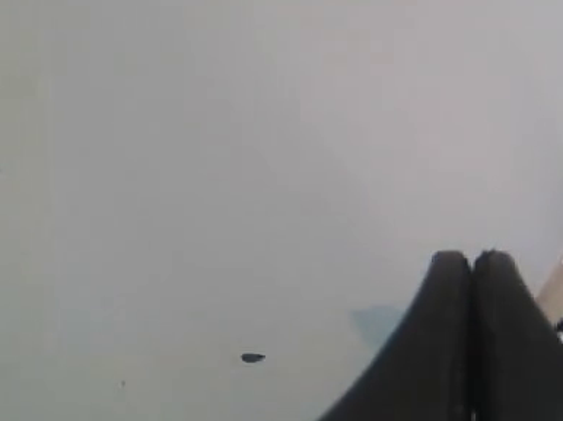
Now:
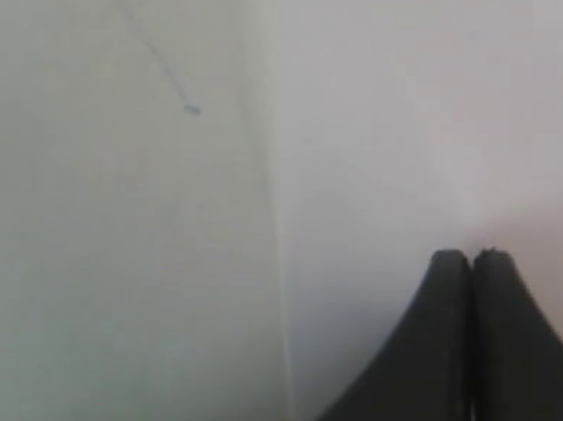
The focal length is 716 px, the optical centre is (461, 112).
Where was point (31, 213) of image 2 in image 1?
out of view
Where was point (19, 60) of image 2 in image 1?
out of view
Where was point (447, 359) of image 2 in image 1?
on the gripper
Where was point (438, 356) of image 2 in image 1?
on the gripper
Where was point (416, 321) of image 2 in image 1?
on the gripper
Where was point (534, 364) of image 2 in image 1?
on the gripper
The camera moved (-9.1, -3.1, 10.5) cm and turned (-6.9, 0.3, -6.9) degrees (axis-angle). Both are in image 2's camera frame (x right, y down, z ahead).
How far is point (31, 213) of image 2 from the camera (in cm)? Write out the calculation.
Match in image 1: out of view, so can't triangulate
Depth ≈ 10.0 cm
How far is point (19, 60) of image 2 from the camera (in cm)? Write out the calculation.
Match in image 1: out of view, so can't triangulate
Depth ≈ 10.8 cm
